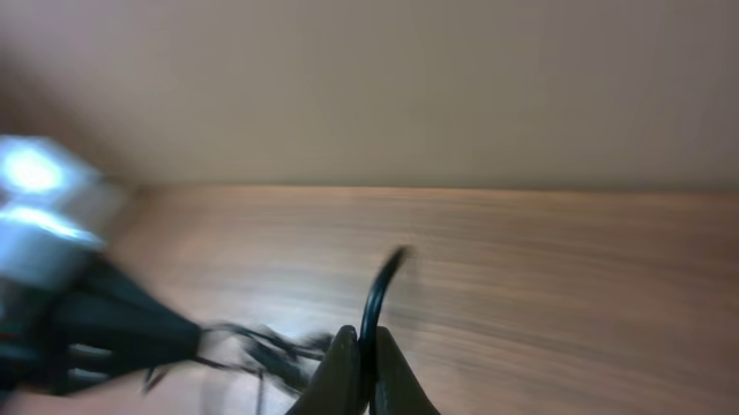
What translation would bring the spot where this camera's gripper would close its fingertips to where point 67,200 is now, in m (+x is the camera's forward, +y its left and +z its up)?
(0.073, 0.135, 0.038)

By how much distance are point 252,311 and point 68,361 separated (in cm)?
40.2

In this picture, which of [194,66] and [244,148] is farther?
[244,148]

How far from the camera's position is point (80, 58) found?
0.682 m

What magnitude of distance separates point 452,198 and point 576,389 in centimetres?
30.5

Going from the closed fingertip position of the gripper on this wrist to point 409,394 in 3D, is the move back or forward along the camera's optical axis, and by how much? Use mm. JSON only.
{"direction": "back", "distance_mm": 35}

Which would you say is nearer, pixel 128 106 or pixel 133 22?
pixel 133 22

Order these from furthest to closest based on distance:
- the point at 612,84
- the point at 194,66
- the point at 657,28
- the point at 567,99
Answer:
1. the point at 194,66
2. the point at 567,99
3. the point at 612,84
4. the point at 657,28

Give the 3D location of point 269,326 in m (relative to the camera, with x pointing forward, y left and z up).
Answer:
(0.559, 0.143, -0.180)

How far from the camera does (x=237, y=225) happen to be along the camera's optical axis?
0.746 m

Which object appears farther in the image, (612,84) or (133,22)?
(133,22)

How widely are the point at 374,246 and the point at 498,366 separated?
9.77 inches

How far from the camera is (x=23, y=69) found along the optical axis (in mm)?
774

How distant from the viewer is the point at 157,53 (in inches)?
23.91

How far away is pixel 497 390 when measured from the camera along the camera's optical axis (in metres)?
0.400

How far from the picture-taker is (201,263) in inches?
27.98

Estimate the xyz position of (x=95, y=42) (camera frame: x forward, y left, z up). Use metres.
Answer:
(0.634, 0.462, 0.282)

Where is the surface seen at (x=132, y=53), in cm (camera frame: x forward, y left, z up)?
(62.7, 39.5, 25.9)

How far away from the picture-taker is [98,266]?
0.707ft

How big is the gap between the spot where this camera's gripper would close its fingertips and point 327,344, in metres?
0.442

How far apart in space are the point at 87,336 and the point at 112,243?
32.04 inches

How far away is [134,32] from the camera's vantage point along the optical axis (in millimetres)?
587

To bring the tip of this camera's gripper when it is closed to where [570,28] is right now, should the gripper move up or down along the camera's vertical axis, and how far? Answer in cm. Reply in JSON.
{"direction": "up", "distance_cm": 22.0}

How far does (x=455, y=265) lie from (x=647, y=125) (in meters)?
0.284

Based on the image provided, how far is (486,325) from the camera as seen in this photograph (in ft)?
1.469

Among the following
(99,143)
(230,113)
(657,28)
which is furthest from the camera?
(99,143)

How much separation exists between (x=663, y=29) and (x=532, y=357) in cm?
35.7
